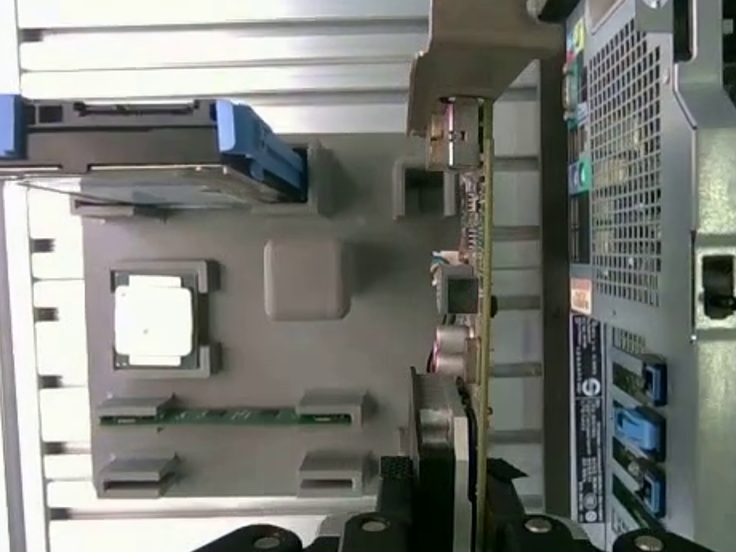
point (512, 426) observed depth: 0.363 metres
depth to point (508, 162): 0.358 metres
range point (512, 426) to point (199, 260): 0.205 metres
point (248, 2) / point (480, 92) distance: 0.280 metres
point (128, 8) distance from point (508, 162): 0.235 metres
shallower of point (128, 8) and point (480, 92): point (480, 92)
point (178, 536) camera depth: 0.380 metres
